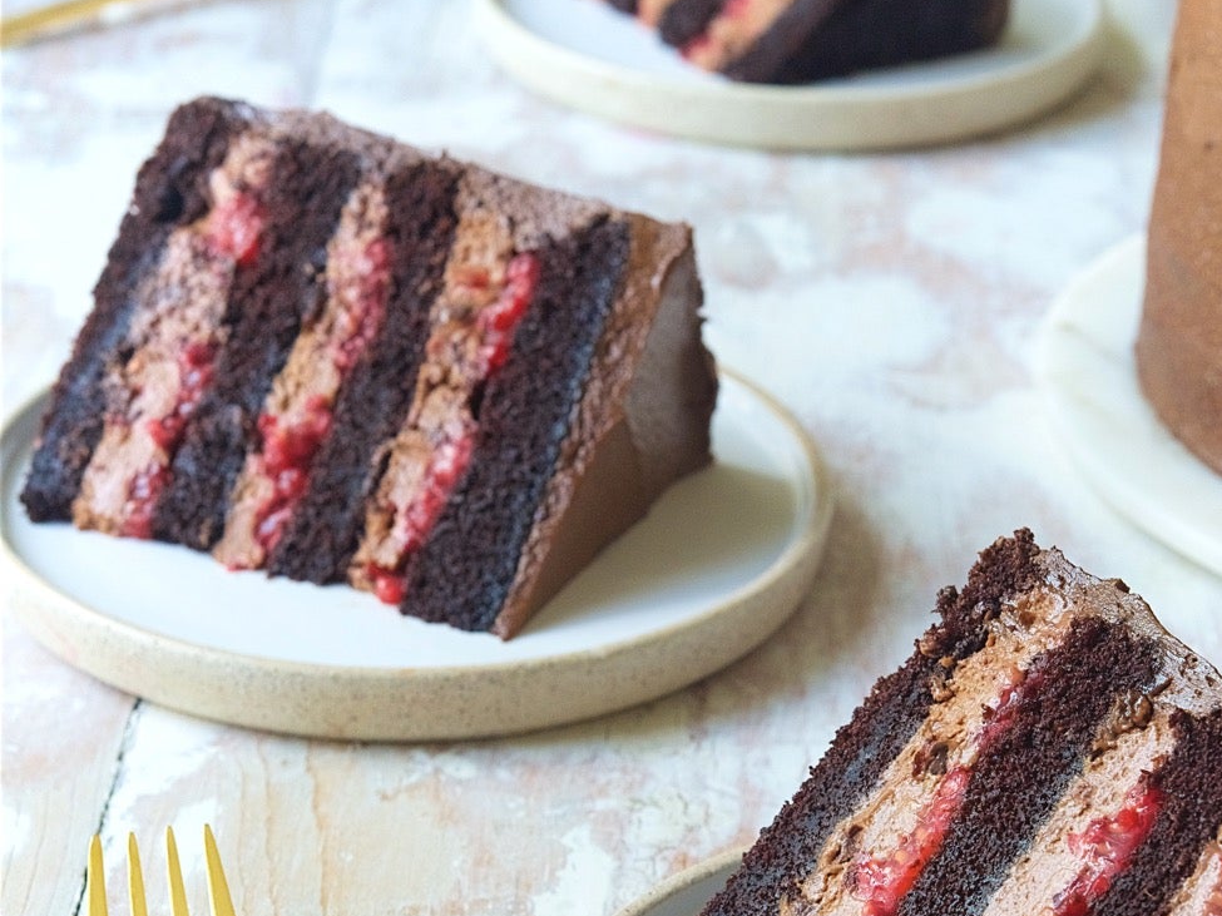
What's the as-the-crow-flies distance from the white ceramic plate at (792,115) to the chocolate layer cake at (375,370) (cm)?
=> 25.8 centimetres
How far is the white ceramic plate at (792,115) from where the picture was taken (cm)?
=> 99.9 centimetres
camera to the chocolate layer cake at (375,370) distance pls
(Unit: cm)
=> 77.2 centimetres
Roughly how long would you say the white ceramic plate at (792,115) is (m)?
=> 0.162 metres
